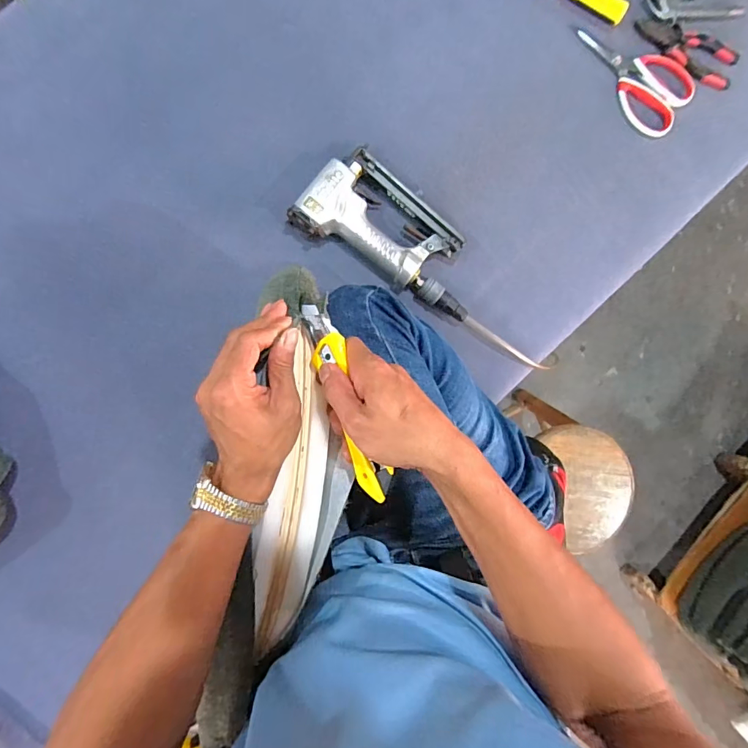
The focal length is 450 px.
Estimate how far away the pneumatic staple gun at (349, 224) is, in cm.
56.9
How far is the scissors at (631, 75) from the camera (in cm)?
60.1
